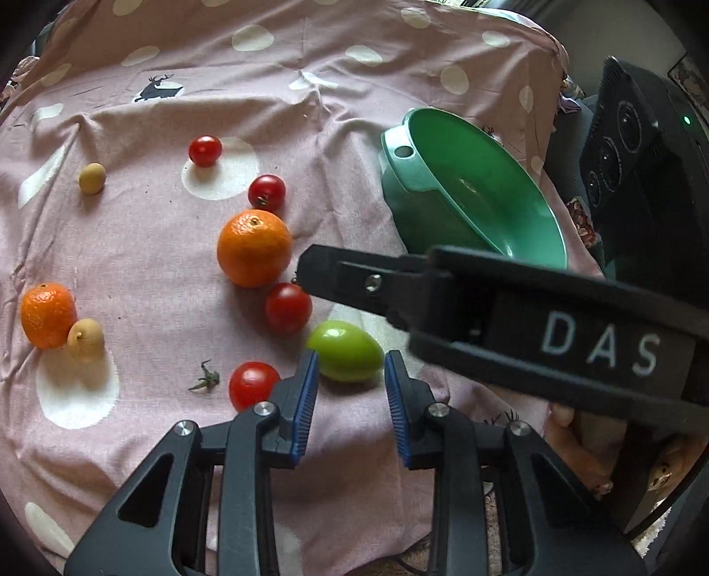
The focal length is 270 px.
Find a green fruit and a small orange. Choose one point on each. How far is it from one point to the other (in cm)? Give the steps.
Green fruit: at (348, 355), depth: about 13.7 cm
Small orange: at (255, 243), depth: about 13.5 cm
Difference in the image plane: about 7.6 cm
Depth difference = 13.7 - 13.5 = 0.2 cm
Distance = sqrt(difference in the image plane^2 + depth difference^2) = sqrt(7.6^2 + 0.2^2) = 7.6 cm
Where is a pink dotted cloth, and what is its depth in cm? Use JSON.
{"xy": [299, 87], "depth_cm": 25.4}
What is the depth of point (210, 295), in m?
0.152
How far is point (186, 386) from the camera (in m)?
0.125
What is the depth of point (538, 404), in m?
0.217
